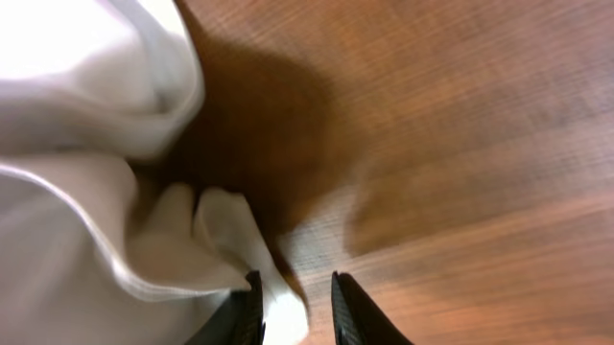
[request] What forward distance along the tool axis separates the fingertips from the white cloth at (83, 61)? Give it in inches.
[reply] Around 0.9 in forward.
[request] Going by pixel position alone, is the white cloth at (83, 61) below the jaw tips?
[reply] No.
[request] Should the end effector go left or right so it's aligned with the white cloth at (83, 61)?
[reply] Should be left.
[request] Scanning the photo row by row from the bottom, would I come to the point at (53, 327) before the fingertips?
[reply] Yes.
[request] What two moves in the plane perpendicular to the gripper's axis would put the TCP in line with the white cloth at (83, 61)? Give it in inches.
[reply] Shift 2.5 in left and 2.5 in up.
